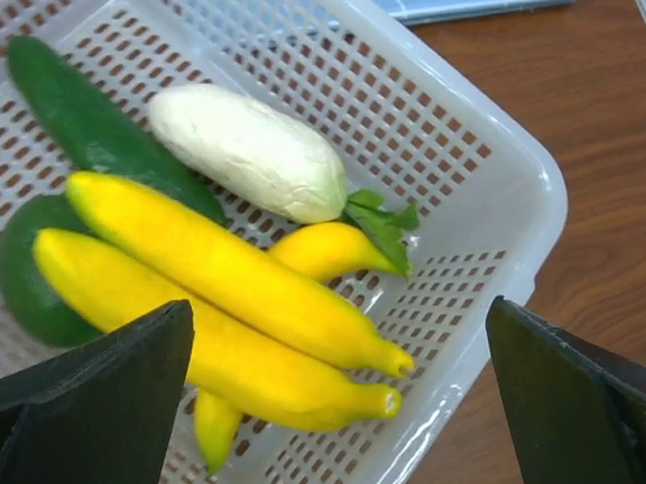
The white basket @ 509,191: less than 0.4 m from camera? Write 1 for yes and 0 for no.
1

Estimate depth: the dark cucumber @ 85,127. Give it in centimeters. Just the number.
28.7

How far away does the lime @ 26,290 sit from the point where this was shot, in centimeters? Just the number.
24.8

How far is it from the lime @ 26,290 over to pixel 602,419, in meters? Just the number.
0.251

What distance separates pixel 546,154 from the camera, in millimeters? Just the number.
250

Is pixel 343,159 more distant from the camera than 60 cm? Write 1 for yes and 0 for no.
0

